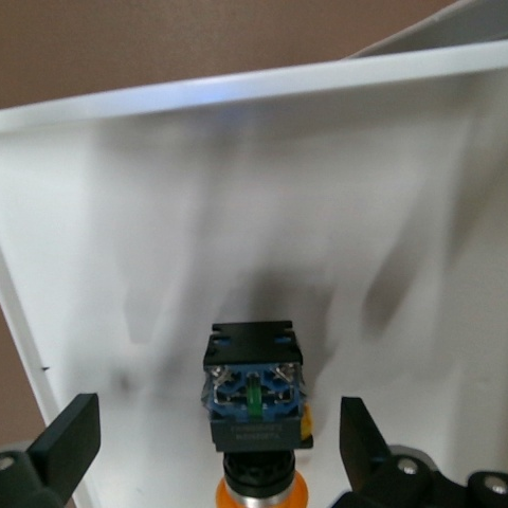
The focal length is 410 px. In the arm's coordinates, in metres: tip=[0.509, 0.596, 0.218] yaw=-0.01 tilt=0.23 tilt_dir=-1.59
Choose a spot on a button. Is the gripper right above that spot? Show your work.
Button: at (256, 418)
Going straight down, the gripper lands at: (223, 404)
Gap right in the image ≈ 0.013 m
Gap up in the image ≈ 0.009 m (measured in the arm's xy plane; from this camera angle, the point appears below the landing spot)
Image right, in the arm's axes = (cos(yaw), sin(yaw)) = (cos(-0.01), sin(-0.01)) = (1.000, -0.010)
Image up, in the arm's axes = (-sin(yaw), cos(yaw)) = (0.010, 1.000)
Move = gap right · image right + gap up · image up = 0.013 · (1.000, -0.010) + 0.009 · (0.010, 1.000) = (0.013, 0.009) m
New position = tip + move = (0.509, 0.596) + (0.013, 0.009) = (0.522, 0.605) m
Distance to move = √(0.013² + 0.009²) = 0.016 m
Lined up (within 0.02 m)? 0.016 < 0.02, so yes
